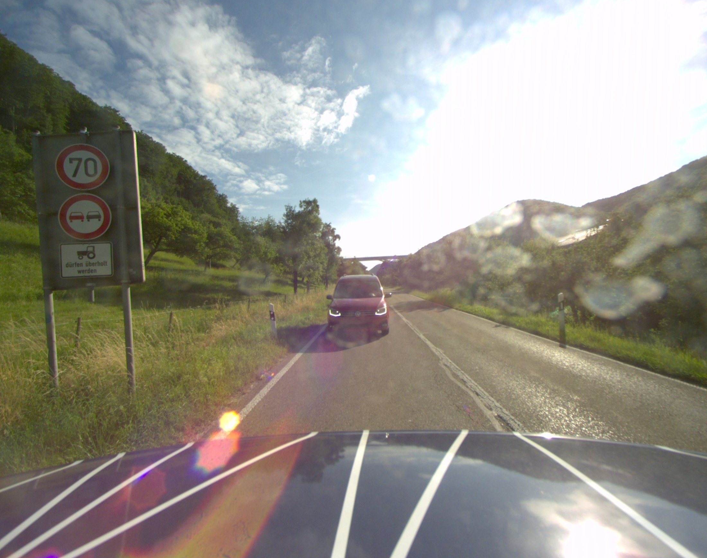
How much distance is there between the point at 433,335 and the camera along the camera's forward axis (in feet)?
28.1

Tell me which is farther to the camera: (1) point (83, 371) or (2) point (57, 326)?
(2) point (57, 326)

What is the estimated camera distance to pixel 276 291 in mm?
29475

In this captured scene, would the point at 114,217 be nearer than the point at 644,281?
Yes

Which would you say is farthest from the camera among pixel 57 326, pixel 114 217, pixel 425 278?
pixel 425 278

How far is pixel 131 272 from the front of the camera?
3840 millimetres

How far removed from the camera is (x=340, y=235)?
43.8 metres

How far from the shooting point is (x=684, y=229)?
25.0 ft

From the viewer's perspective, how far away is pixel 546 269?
12.6 metres

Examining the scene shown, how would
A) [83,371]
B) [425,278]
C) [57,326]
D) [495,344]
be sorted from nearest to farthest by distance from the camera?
[83,371] → [495,344] → [57,326] → [425,278]

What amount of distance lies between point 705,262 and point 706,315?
3.82ft

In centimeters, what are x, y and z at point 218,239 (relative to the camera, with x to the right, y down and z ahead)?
(-1281, -379, 2859)

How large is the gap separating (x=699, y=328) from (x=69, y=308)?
20443mm

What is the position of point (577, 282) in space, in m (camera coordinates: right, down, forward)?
(9.87, 0.13, 12.45)

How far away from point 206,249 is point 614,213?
3392 cm

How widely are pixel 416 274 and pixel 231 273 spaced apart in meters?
25.5

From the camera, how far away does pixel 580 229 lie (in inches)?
1591

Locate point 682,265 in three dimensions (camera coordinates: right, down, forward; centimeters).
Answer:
(858, -34, 726)

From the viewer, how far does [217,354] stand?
6.11 meters

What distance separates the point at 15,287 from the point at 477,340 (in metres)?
19.0

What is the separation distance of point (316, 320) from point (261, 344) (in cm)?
549

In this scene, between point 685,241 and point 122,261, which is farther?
point 685,241

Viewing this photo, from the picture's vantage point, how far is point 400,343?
25.3ft
